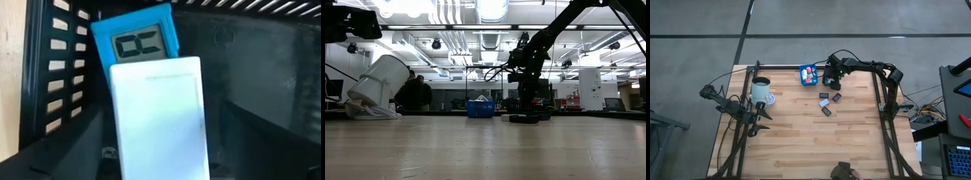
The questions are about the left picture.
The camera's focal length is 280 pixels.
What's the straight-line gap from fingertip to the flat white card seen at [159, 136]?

12 mm

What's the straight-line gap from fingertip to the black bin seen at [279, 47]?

72 mm

